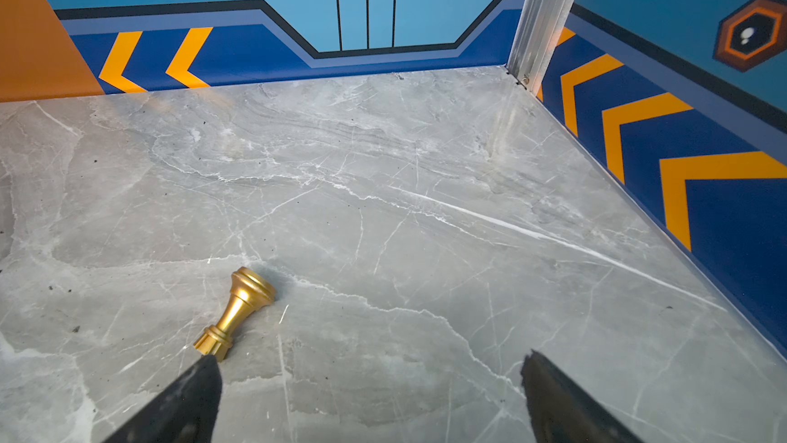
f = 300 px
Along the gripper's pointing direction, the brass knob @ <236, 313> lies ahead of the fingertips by 6.7 cm.
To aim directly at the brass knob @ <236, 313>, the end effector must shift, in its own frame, down.
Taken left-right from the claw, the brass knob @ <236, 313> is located 7.6 cm to the left.
